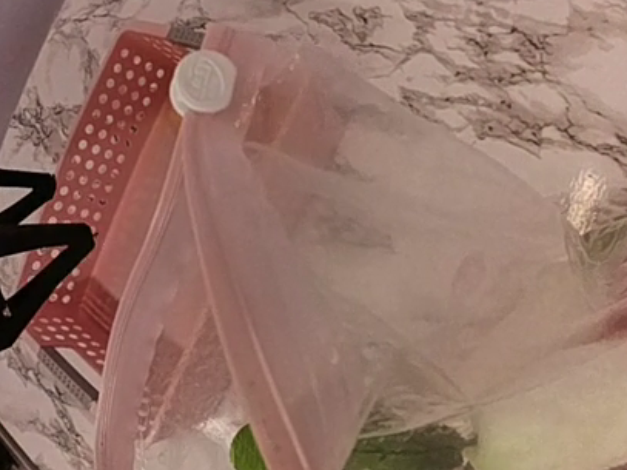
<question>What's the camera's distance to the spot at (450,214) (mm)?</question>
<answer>346 mm, roughly.</answer>
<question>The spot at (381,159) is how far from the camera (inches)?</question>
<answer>14.4 in.</answer>
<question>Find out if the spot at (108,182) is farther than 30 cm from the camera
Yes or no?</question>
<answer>Yes</answer>
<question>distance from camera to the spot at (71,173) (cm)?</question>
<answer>Roughly 43.7 cm.</answer>
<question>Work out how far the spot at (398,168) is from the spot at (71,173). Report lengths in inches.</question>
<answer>Around 11.2 in, point to point.</answer>
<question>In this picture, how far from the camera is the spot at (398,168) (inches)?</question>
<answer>The depth is 14.3 in.</answer>
